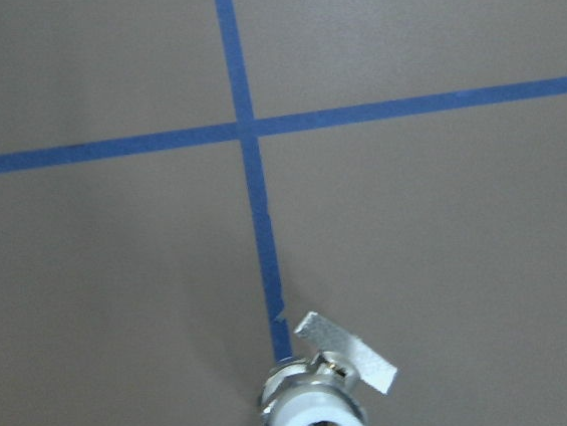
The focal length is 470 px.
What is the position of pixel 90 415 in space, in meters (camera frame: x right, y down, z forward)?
(-0.116, 0.122, 0.281)

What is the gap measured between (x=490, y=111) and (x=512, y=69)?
31 millimetres

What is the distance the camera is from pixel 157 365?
290mm

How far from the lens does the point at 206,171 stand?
29.5 cm

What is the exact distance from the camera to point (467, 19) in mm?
300

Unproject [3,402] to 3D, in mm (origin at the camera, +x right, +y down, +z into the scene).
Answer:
(-169, 114, 281)

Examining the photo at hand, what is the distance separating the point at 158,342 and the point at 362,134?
18.3cm

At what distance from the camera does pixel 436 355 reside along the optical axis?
11.22 inches

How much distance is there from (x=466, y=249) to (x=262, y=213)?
0.423ft

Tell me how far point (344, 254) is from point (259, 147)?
0.087m

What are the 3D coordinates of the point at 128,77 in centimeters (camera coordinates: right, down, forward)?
(-9.9, -8.7, 29.8)

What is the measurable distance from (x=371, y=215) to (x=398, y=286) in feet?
0.154

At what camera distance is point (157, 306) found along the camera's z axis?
0.291 metres

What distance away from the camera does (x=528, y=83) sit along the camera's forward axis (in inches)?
11.69

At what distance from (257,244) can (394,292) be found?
0.296 feet

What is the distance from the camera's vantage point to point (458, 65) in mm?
298

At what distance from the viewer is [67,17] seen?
0.973ft

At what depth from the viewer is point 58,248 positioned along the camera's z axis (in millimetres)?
290
